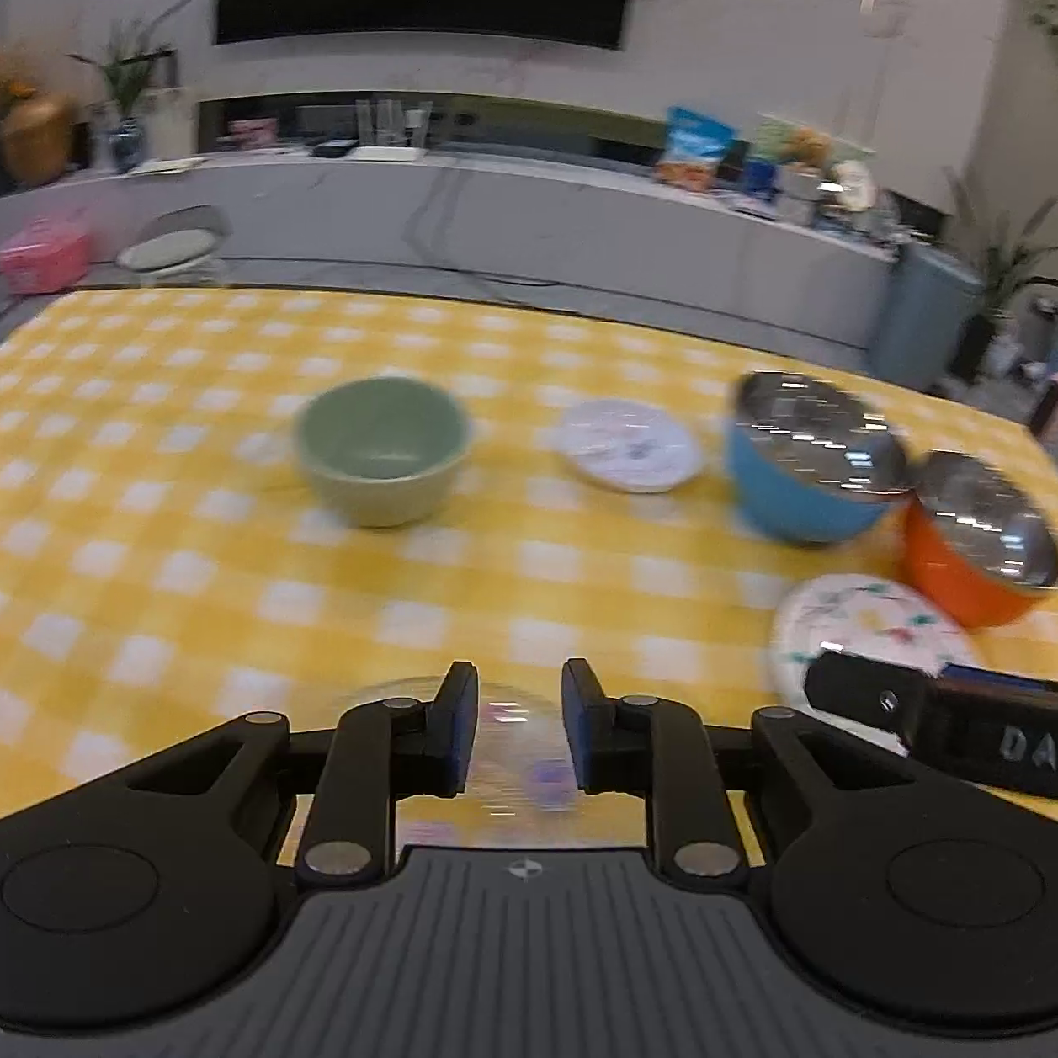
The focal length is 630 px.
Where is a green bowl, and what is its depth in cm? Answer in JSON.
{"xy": [381, 448], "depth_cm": 35.5}
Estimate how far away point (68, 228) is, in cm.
145.1
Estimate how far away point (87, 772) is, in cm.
20.5
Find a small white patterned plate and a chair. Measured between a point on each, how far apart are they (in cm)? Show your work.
Small white patterned plate: pixel (630, 443), depth ≈ 41.3 cm
Chair: pixel (172, 245), depth ≈ 120.5 cm
Difference in the image plane ≈ 108.2 cm
Depth difference = 120.5 - 41.3 = 79.2 cm
Straight-line distance = sqrt(difference in the image plane^2 + depth difference^2) = sqrt(108.2^2 + 79.2^2) = 134.1 cm
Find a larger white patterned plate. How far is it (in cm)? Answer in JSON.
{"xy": [869, 628], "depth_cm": 31.2}
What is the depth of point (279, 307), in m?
0.520
